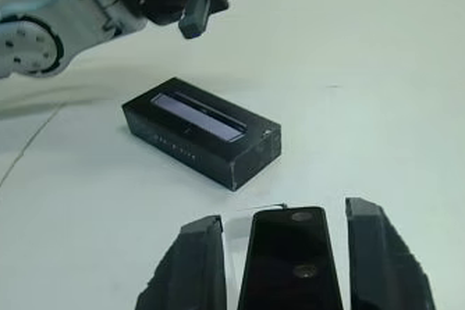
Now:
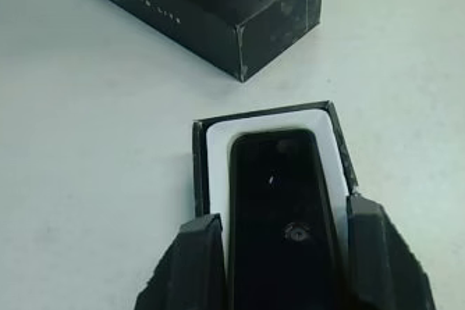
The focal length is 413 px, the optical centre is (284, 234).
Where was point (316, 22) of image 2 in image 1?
[278, 155]
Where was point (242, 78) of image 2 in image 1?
[234, 189]
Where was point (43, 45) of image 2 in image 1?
[106, 169]
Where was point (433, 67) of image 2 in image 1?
[348, 180]
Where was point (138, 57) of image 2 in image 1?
[168, 176]
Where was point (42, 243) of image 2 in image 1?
[115, 287]
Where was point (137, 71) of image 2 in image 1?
[167, 185]
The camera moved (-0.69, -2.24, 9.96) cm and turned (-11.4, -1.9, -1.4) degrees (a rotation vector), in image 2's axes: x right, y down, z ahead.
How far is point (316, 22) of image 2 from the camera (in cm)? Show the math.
Same point in image 1: (278, 155)
Lens distortion: small
With the camera's turn undone = (278, 155) rotated by (11.4, 1.9, 1.4) degrees = (295, 65)
Shift in y = 65 - 22 = 43 px
Pixels from centre = 65 - 234 = -169 px
Depth = (focal length × move down - pixels from centre × move ahead) / shift = (413 × (-2.24) - (-169) × 9.96) / 43 = (-925.12 - (-1683.24)) / 43 = 758.12 / 43 = 17.6 cm
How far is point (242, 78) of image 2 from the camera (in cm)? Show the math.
Same point in image 1: (234, 189)
Lens distortion: small
With the camera's turn undone = (234, 189) rotated by (11.4, 1.9, 1.4) degrees = (248, 102)
Shift in y = 102 - 78 = 24 px
Pixels from centre = 102 - 234 = -132 px
Depth = (focal length × move down - pixels from centre × move ahead) / shift = (413 × (-2.24) - (-132) × 9.96) / 24 = (-925.12 - (-1314.72)) / 24 = 389.6 / 24 = 16.2 cm
